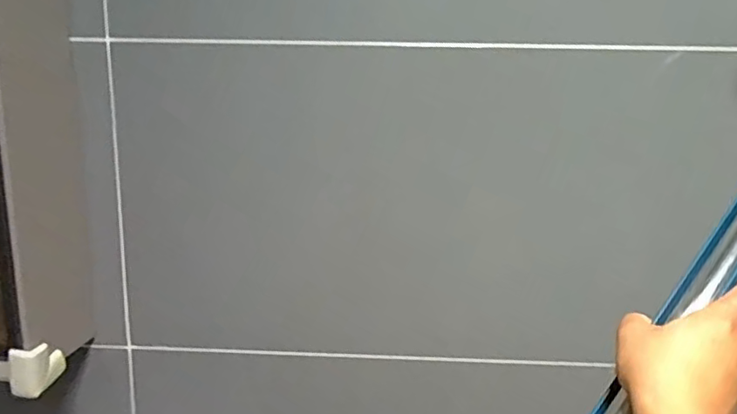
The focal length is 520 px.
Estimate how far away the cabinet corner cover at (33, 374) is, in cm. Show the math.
Edges: (8, 367), (66, 367)
True size: about 6.7 cm
Apparent size = 66 - 8 = 58 px
Distance = focal length * true size / apparent size = 520 * 6.7 / 58 = 60.1 cm
